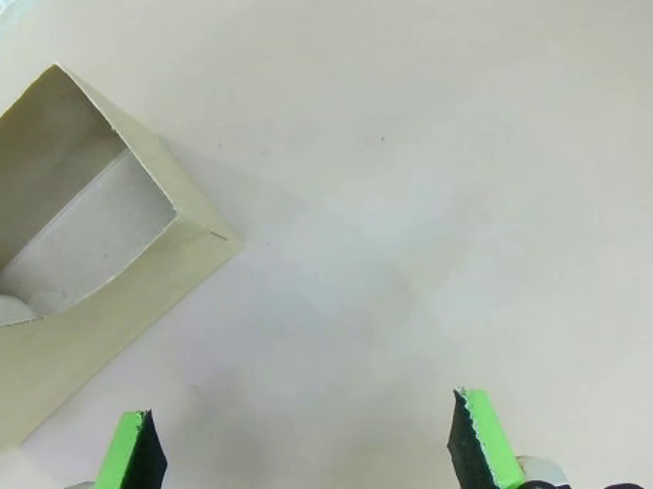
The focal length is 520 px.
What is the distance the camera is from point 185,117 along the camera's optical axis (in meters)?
0.264

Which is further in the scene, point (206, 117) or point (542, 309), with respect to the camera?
point (206, 117)

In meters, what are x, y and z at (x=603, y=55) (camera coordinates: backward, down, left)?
(-0.249, -0.107, -0.155)

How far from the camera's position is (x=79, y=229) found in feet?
0.857

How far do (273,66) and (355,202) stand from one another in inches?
3.38

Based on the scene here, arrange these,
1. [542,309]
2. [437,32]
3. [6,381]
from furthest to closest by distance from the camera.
[437,32] → [542,309] → [6,381]

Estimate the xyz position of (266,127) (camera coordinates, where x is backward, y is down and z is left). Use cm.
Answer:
(-25.9, -6.0, 3.0)

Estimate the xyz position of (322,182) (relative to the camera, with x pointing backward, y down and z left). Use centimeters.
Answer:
(-25.3, -3.0, 0.2)

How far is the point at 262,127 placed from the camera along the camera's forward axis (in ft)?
0.851

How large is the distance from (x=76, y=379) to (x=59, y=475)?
0.069 metres

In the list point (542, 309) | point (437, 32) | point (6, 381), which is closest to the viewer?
point (6, 381)

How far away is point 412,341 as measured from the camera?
0.239m

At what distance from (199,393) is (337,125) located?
151mm

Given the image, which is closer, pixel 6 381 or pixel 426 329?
pixel 6 381

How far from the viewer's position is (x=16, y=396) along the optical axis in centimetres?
18.6

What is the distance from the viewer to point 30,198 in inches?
9.04

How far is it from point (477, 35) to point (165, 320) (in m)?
0.222

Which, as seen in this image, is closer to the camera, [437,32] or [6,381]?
[6,381]

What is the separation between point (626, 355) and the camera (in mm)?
228

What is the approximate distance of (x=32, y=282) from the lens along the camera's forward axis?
0.852 ft

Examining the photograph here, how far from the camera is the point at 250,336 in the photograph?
24.6 centimetres

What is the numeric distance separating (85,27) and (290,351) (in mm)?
232

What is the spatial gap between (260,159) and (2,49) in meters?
0.207
